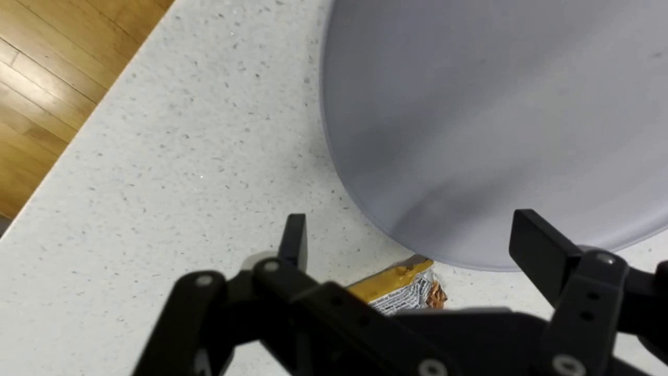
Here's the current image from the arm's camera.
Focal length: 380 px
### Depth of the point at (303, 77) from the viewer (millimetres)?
about 196 millimetres

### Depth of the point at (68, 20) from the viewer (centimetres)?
about 102.1 centimetres

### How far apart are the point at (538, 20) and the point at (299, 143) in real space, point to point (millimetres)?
about 135 millimetres

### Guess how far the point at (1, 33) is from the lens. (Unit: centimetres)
about 104.1 centimetres

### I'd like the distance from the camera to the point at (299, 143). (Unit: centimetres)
about 21.7 centimetres

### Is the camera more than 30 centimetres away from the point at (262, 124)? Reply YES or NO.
NO

